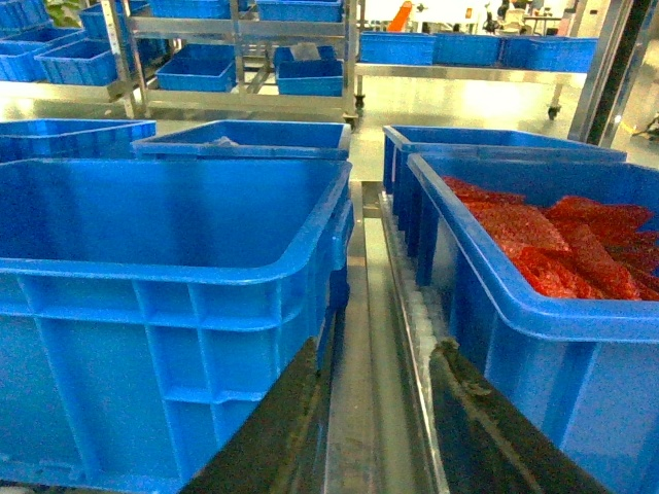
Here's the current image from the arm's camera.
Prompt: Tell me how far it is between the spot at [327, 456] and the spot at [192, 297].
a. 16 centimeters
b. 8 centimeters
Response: a

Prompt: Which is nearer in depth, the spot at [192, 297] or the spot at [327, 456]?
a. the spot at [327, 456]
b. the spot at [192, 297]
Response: b

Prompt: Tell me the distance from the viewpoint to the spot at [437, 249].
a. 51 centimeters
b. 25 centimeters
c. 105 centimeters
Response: a

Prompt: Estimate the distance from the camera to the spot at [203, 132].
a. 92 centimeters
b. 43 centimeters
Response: a

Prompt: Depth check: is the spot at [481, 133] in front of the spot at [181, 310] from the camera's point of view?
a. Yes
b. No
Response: b

